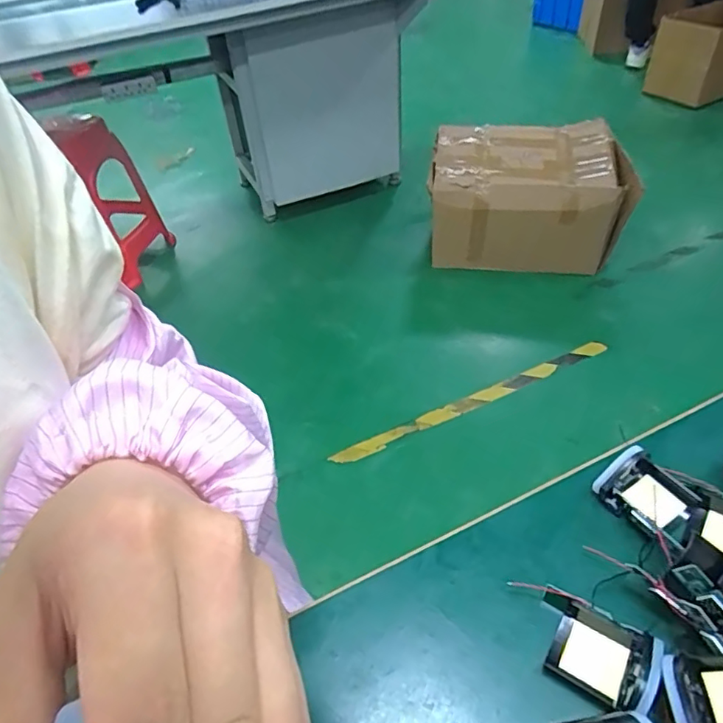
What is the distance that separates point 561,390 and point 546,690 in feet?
3.77

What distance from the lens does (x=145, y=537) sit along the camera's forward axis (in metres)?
0.12

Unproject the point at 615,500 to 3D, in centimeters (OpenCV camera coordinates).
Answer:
(13.8, 7.6, 28.8)

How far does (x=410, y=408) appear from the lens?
1.35m

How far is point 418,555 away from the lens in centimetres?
28.7

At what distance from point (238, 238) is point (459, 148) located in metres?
0.84

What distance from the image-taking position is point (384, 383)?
140.1 cm

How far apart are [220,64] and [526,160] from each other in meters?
1.07

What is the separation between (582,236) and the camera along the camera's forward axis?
4.970 feet

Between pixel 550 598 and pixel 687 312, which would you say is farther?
pixel 687 312

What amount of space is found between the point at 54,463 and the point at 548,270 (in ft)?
5.44

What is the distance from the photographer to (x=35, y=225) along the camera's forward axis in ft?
0.78

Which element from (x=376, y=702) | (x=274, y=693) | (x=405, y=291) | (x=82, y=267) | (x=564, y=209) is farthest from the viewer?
(x=405, y=291)

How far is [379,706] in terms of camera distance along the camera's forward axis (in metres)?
0.24

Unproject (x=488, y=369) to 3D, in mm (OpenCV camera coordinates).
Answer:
(323, 21, 1350)

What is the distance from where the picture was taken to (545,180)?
153.8 cm

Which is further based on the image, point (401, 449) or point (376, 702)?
point (401, 449)

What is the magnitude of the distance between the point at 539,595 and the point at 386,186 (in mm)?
1948

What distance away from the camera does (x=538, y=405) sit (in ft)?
4.24

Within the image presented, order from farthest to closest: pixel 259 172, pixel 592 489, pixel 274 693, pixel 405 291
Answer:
pixel 259 172 > pixel 405 291 > pixel 592 489 > pixel 274 693

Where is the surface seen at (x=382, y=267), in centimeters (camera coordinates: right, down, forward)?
(7.2, -32.9, 184.6)

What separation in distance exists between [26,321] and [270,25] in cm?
166.9

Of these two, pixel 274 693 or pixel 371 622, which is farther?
pixel 371 622
